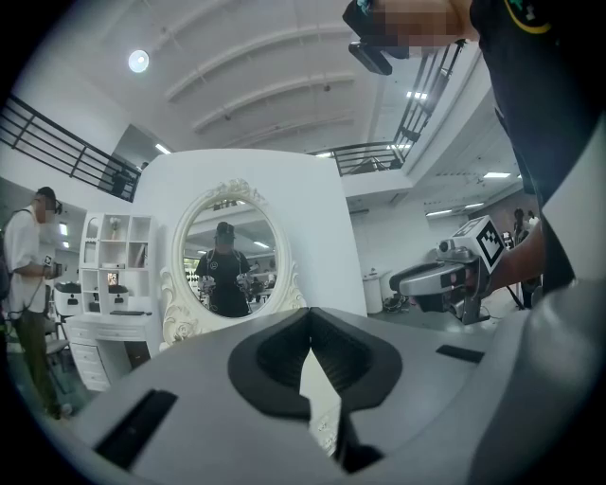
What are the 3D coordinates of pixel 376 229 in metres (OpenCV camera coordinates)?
(2.021, -0.313, 3.787)

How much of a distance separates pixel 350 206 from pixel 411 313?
2.759 m

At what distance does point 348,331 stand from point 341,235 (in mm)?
1012

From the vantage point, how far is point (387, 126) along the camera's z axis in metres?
3.263

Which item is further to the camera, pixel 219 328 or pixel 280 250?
pixel 280 250

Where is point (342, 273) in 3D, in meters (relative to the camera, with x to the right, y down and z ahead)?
(0.267, 0.232, 0.987)

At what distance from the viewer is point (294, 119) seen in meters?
3.785

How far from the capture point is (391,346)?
0.048m

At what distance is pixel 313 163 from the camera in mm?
1194

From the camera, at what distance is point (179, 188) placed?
1043mm

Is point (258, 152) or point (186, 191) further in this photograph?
point (258, 152)

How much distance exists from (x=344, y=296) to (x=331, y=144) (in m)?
5.388

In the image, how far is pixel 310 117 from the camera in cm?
376.6

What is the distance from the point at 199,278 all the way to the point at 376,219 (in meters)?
4.225

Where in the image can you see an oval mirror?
(226, 254)

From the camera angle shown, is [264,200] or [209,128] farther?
[209,128]

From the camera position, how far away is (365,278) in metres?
2.985

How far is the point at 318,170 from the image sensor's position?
3.849 ft
